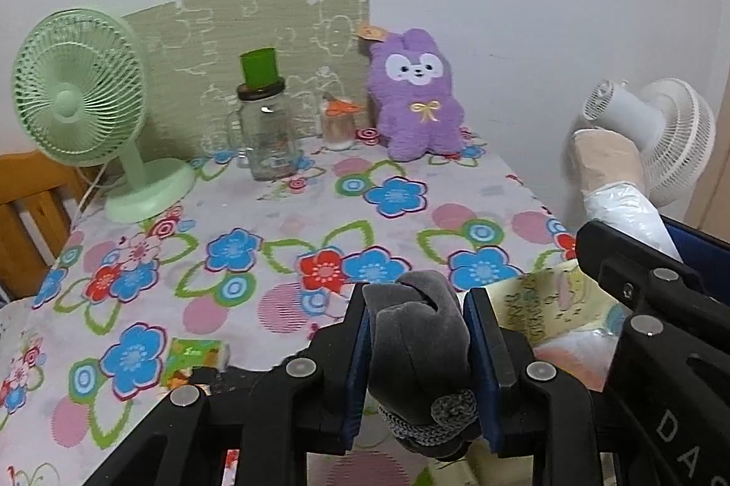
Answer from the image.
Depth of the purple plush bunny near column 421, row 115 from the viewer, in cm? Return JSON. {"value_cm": 56.7}
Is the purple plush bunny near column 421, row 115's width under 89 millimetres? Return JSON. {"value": false}
